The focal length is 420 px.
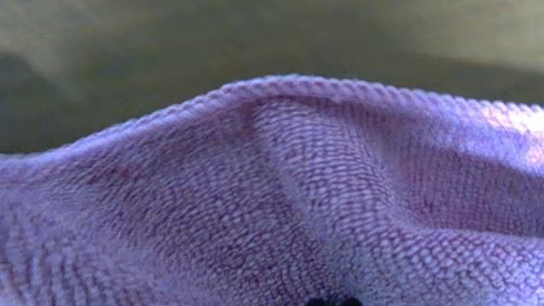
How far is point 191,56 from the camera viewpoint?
9.3 centimetres

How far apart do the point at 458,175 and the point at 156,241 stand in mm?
68

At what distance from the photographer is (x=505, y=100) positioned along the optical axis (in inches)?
3.73

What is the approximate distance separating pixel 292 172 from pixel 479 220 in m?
0.046

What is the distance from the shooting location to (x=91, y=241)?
0.089 meters

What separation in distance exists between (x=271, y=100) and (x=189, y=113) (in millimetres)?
17

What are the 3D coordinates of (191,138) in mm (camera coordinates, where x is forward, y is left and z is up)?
(90, 16, 3)

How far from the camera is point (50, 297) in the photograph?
8.6 cm

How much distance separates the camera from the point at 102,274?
3.47 inches

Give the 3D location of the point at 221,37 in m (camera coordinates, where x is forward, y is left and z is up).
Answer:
(0.093, 0.010, 0.024)

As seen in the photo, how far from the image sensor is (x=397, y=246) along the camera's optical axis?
8.6 cm

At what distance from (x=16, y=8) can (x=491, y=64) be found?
10.2cm

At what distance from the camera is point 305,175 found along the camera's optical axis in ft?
0.288

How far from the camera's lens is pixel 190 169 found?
91mm

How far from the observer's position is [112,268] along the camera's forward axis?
8.9cm

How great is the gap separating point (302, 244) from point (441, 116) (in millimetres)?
41

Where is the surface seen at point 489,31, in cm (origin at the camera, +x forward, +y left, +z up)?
(9.4, -5.1, 2.9)
